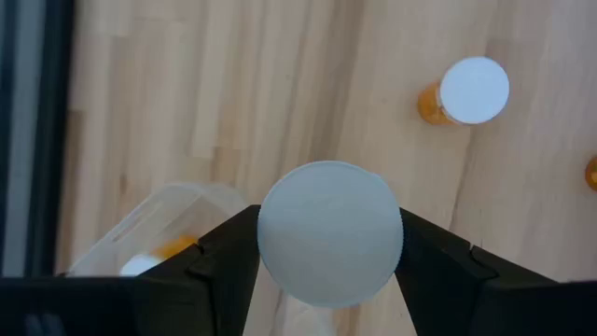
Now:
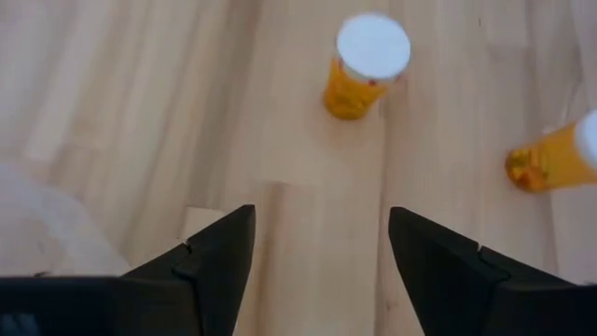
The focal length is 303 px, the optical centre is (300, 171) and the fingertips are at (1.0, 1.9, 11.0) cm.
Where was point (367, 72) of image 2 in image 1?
[463, 120]
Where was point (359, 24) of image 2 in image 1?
[465, 67]
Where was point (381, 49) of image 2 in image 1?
[481, 94]
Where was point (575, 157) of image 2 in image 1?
out of view
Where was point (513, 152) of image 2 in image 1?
out of view
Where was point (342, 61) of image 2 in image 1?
[443, 108]
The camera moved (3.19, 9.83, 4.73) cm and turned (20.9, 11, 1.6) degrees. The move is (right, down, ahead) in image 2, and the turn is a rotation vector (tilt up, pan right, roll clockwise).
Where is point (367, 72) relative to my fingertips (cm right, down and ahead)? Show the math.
In image 1: (463, 120)
Lens distortion: small
With the camera's turn undone = (463, 120) rotated by (-20.9, -11, -1.6) degrees = (394, 228)
Parallax in y = 228 − 72 = 156 px
Pixels from centre = 228 − 171 = 57 px
Depth = (focal length × move down − pixels from centre × move ahead) / parallax = (303 × 9.83 − 57 × 4.73) / 156 = (2978.49 − 269.61) / 156 = 2708.88 / 156 = 17.4 cm
Right of the camera = (x − centre x) × depth / focal length = (367 − 300) × 17.4 / 303 = 3.8 cm
Down from the camera = (y − centre y) × depth / focal length = (72 − 171) × 17.4 / 303 = -5.7 cm
Offset = (right, down, depth) − fingertips = (3.8, -5.7, 17.4) − (1.0, 1.9, 11.0) = (2.8, -7.6, 6.4) cm
Would closing now pinch that exact spot? no
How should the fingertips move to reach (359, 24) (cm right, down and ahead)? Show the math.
In image 1: (465, 67)
Lens distortion: small
With the camera's turn undone = (465, 67) rotated by (-20.9, -11, -1.6) degrees = (388, 182)
Parallax in y = 182 − 24 = 158 px
Pixels from centre = 182 − 171 = 11 px
Depth = (focal length × move down − pixels from centre × move ahead) / parallax = (303 × 9.83 − 11 × 4.73) / 158 = (2978.49 − 52.03) / 158 = 2926.46 / 158 = 18.5 cm
Right of the camera = (x − centre x) × depth / focal length = (359 − 300) × 18.5 / 303 = 3.6 cm
Down from the camera = (y − centre y) × depth / focal length = (24 − 171) × 18.5 / 303 = -9.0 cm
Offset = (right, down, depth) − fingertips = (3.6, -9.0, 18.5) − (1.0, 1.9, 11.0) = (2.6, -10.9, 7.5) cm
Would closing now pinch that exact spot? no
